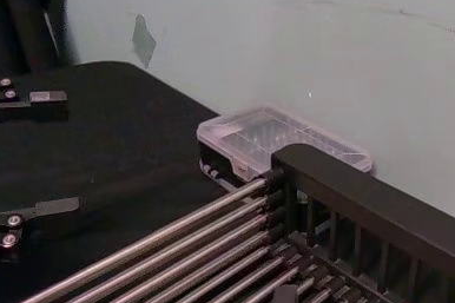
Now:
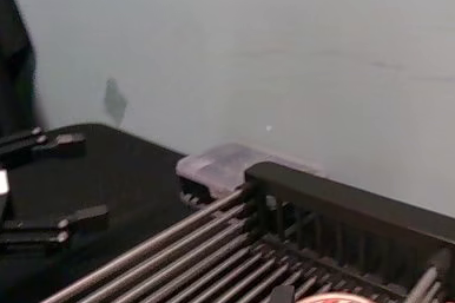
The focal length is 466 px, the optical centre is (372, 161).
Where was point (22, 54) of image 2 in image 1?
out of view
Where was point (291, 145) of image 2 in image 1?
[334, 119]
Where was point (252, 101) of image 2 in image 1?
[293, 61]
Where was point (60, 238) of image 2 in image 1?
[6, 243]
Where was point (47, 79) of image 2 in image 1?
[78, 7]
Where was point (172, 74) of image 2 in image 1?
[205, 17]
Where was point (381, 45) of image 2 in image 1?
out of view
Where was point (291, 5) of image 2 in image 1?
out of view
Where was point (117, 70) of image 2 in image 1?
[146, 5]
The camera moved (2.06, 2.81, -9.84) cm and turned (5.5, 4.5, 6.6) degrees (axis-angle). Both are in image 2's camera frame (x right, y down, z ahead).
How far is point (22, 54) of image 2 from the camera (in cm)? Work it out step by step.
Match in image 1: out of view, so can't triangulate
Estimated depth ≈ 85.2 cm
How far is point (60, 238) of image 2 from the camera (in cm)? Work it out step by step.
Match in image 1: (6, 243)
Lens distortion: too large to triangulate
Estimated depth ≈ 28.9 cm
